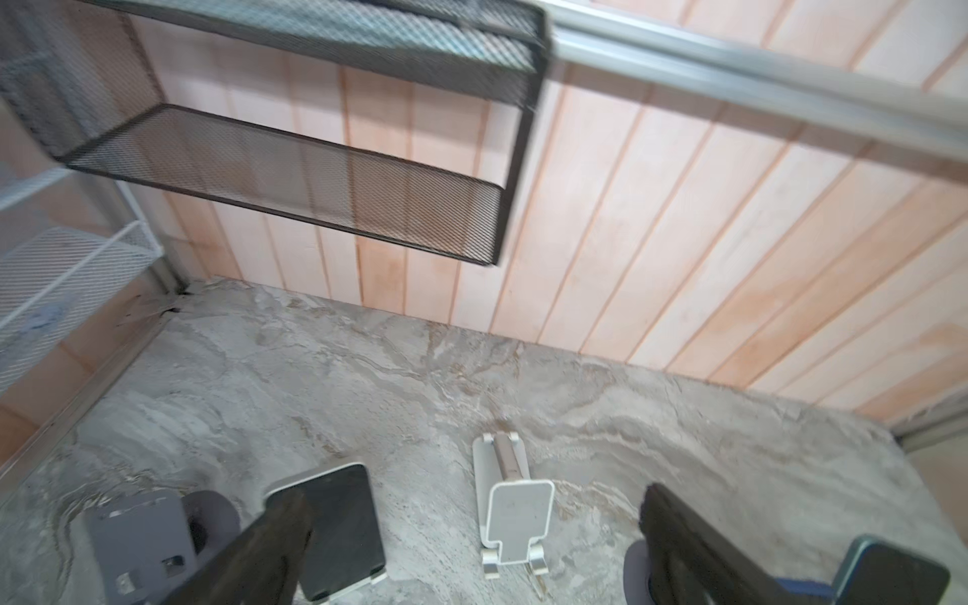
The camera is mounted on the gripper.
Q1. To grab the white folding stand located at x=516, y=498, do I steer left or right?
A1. Right, that's it.

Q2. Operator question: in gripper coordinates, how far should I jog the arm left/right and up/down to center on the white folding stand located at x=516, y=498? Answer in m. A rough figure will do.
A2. It's 0.04 m right and 0.21 m down in the gripper's frame.

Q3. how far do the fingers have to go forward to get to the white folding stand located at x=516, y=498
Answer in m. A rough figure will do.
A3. Looks like 0.16 m.

